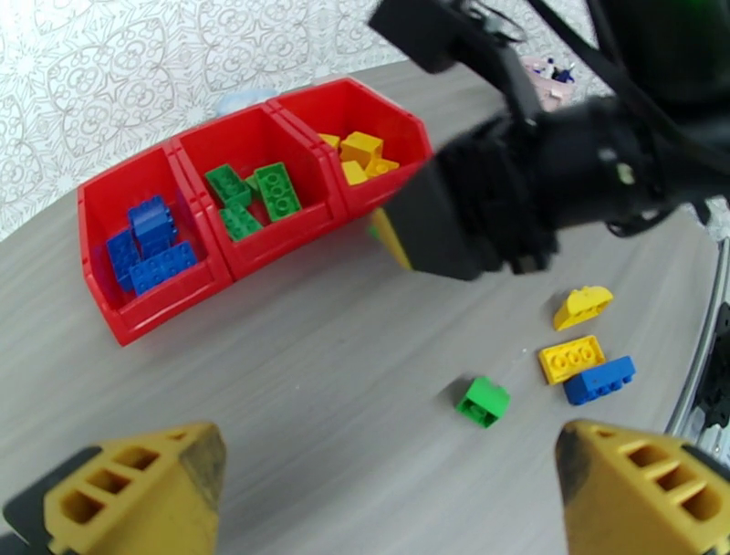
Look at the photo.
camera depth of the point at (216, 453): 9 cm
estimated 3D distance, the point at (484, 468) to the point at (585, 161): 23 cm
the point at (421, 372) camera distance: 30 cm
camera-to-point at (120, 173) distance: 32 cm
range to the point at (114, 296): 27 cm
